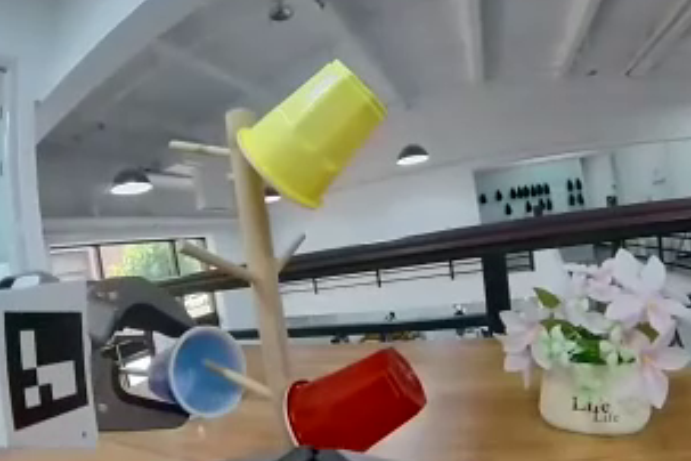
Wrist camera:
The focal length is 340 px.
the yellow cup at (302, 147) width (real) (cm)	5.3
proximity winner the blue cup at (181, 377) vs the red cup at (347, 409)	red cup
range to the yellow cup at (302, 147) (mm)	188
